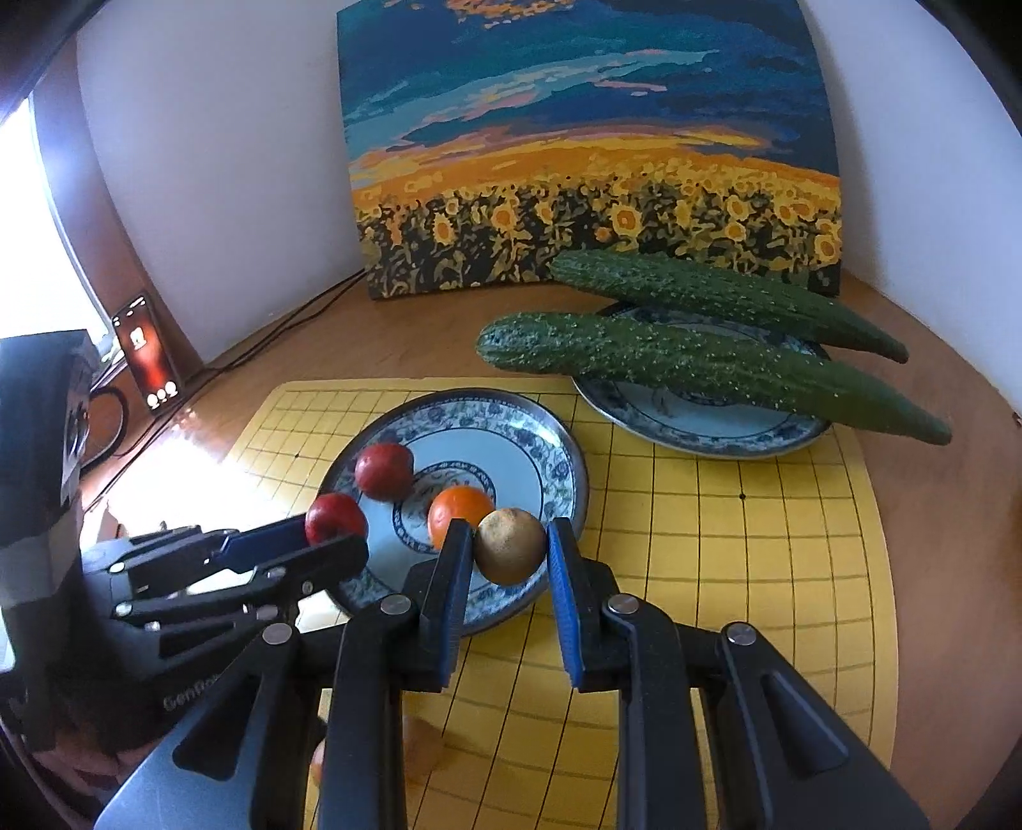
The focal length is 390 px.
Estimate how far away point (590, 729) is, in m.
0.117
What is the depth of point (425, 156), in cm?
30.8
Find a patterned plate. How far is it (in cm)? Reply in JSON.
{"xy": [498, 442], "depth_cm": 22.0}
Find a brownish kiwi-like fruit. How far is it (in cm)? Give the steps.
Position in the image: (509, 548)
Edge pixels: (509, 507), (509, 585)
Size in pixels = 585 - 507 = 78 px
Actual size ≈ 2.4 cm
Depth = focal length × actual size / size in pixels = 390 × 2.4 / 78 = 12.0 cm
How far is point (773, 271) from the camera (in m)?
0.278
